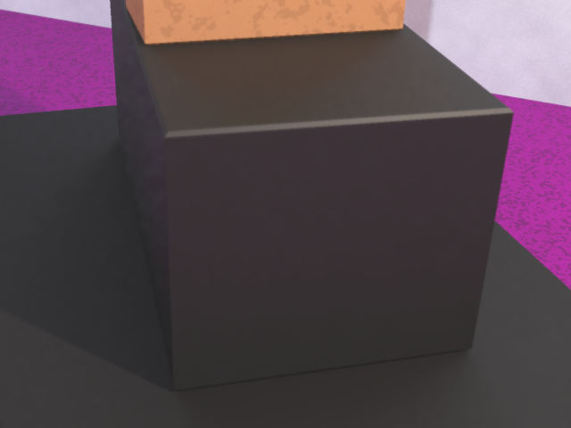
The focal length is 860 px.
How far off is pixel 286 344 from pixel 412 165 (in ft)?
0.158

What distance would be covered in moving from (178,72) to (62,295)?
0.069 meters

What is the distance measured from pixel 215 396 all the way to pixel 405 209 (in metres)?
0.057

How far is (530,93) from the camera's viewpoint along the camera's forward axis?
0.415 meters

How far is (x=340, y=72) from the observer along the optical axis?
0.187 meters

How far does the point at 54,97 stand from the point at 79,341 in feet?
0.731

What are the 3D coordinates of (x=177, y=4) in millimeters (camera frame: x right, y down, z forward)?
(-25, -48, 195)

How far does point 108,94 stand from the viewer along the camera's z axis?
0.404 meters

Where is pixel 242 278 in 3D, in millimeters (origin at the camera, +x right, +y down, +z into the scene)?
(-9, 13, 175)

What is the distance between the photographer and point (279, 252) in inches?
6.87

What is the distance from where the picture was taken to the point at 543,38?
402mm

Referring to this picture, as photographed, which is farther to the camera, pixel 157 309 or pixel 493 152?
pixel 157 309

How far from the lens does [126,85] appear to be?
0.240 m

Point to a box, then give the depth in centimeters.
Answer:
(308, 198), 17.0 centimeters

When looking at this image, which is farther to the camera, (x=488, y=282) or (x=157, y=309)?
(x=488, y=282)

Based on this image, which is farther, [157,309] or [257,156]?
[157,309]

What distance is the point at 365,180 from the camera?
0.171 meters

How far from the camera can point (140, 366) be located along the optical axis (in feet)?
0.633
